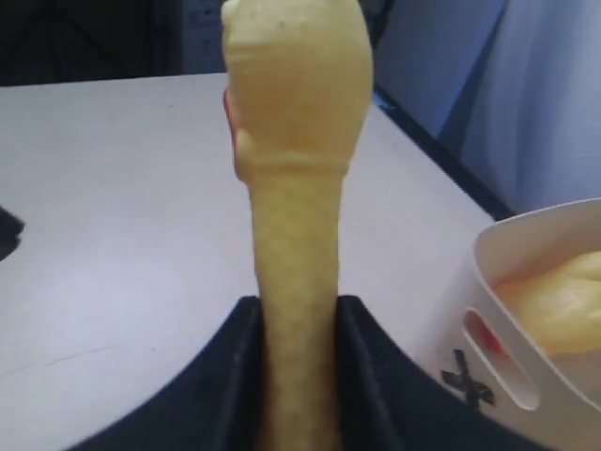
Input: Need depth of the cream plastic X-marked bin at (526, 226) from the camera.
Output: 414 mm
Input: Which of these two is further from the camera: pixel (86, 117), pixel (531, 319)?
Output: Pixel (86, 117)
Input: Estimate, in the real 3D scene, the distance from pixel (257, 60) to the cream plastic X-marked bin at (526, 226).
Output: 383 mm
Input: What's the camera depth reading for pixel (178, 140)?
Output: 633 mm
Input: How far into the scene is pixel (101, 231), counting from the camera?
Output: 492 mm
